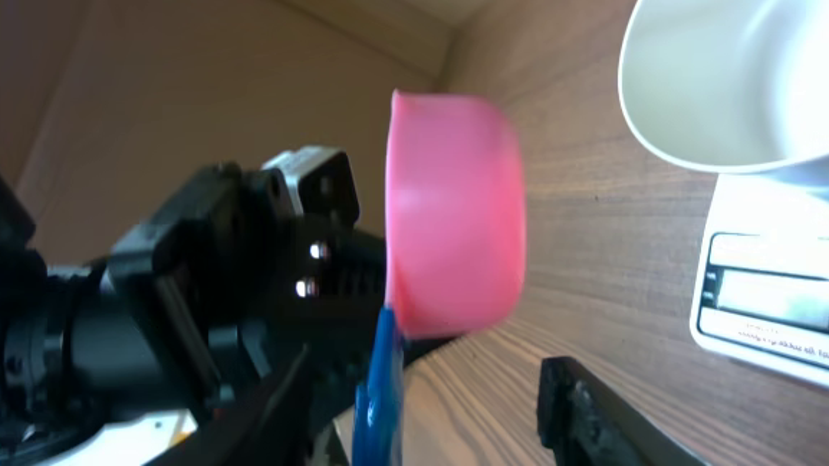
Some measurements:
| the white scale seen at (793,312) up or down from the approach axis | down |
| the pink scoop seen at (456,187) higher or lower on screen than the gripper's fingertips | higher |
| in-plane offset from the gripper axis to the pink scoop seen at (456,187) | 0.5 cm right, 3.0 cm up |
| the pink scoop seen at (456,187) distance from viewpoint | 10.8 cm |
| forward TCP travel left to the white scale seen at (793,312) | 9.8 cm |
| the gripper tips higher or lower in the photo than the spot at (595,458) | higher |
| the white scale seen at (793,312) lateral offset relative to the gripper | 16.1 cm right |
